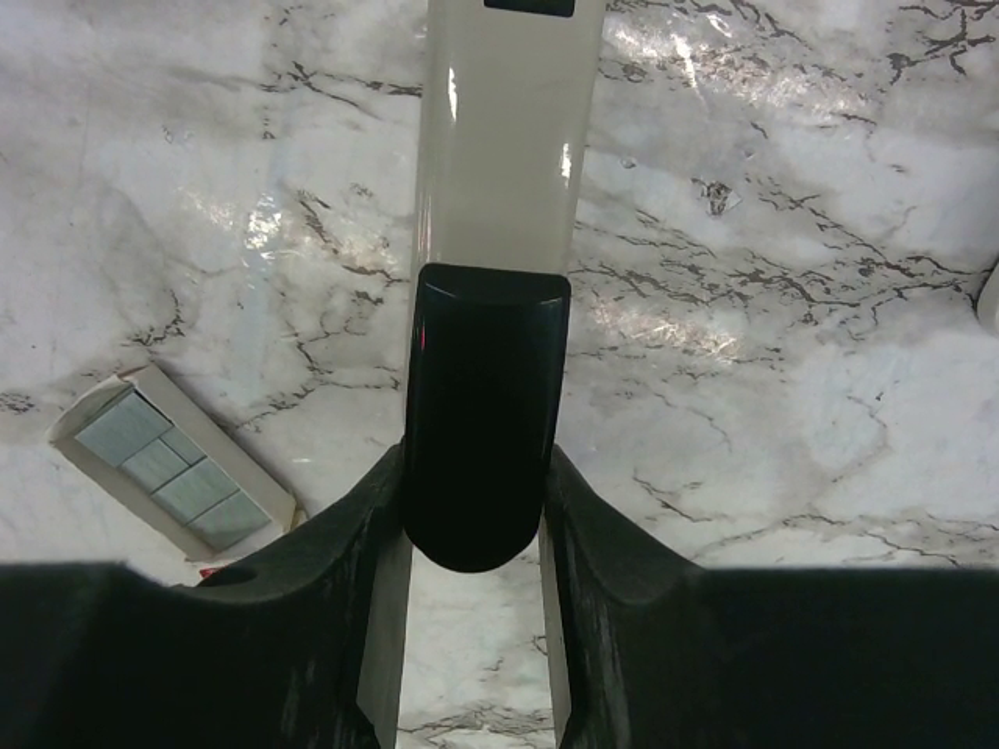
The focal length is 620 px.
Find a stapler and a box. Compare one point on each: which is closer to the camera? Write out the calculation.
Stapler: pixel (500, 156), depth ≈ 10.5 cm
Box: pixel (175, 464), depth ≈ 16.1 cm
Comparison: 10.5 < 16.1
Closer to the camera: stapler
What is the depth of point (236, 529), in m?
0.174
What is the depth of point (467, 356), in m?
0.109
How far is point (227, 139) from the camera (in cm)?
13.1
